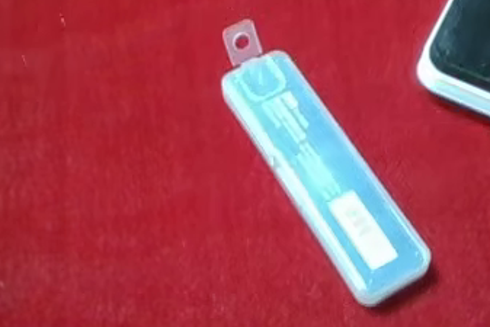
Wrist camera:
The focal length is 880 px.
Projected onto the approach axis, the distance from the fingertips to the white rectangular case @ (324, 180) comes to 23.9cm.
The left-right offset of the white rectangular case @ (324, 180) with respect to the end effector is 1.7cm right.
